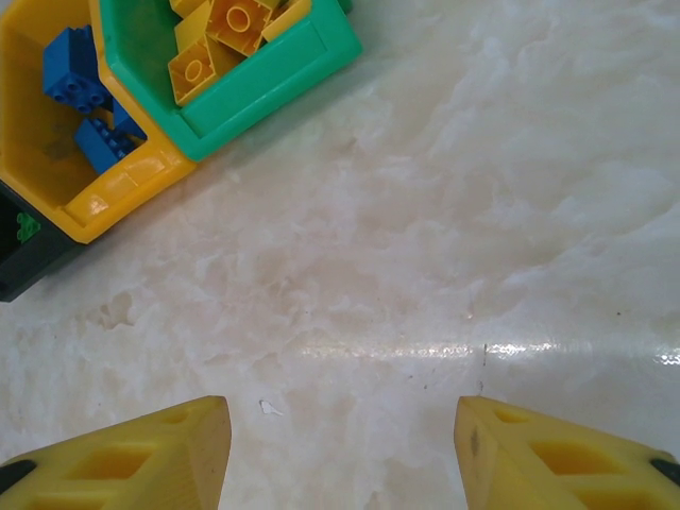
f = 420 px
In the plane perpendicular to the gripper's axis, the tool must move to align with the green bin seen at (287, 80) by 2.8 cm to the left and 6.2 cm up.
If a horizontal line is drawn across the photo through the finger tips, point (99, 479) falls below it.
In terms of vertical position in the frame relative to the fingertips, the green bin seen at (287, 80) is further up.
